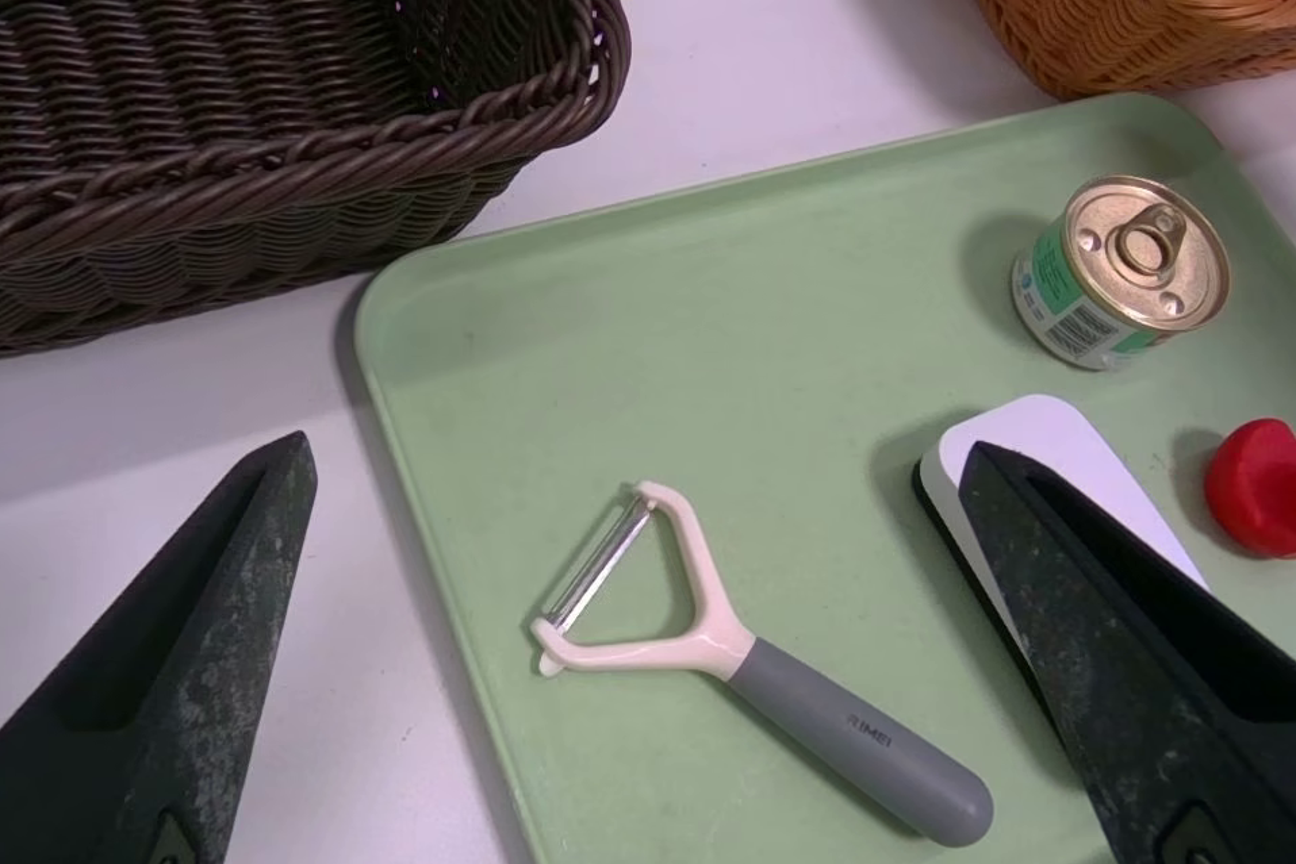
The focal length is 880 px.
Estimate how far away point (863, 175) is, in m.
0.353
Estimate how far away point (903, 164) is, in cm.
35.8
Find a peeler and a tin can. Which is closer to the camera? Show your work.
Peeler: at (877, 753), depth ≈ 24.9 cm
Tin can: at (1124, 267), depth ≈ 31.3 cm
Compare the depths: 24.9 < 31.3
Answer: peeler
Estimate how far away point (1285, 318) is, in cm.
36.2
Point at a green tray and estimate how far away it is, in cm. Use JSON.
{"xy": [733, 338], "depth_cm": 31.7}
